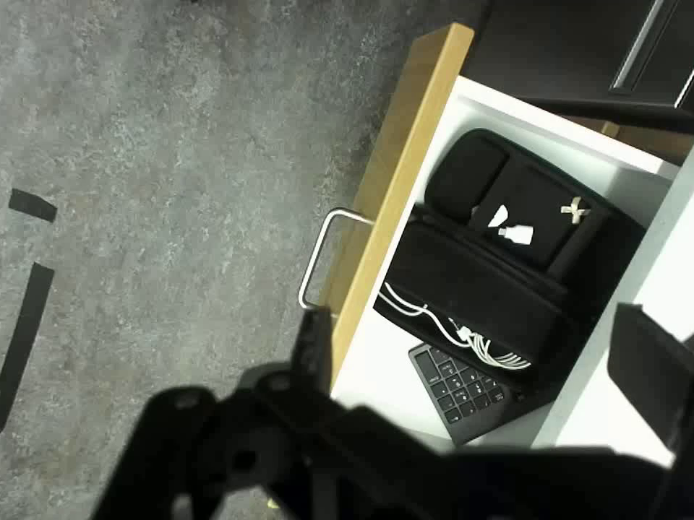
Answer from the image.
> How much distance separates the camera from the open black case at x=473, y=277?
56.2 centimetres
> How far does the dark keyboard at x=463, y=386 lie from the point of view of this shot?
63.0 centimetres
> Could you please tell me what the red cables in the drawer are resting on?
The cables are actually white rather than red, and they are resting in the open black case.
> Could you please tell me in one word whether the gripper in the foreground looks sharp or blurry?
Blurry
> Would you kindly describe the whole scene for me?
The photo looks down on an open drawer with a wooden front, standing out over a mottled grey floor. Inside the drawer are an open black case holding small items and white cables, and a dark keypad or keyboard partly tucked beneath it. Dark, out-of-focus gripper parts cover the bottom of the view, and strips of black tape lie on the floor at the left.
